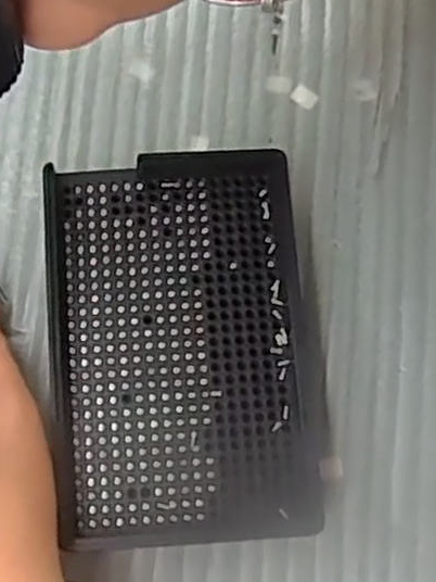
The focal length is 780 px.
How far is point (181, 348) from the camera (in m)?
0.275
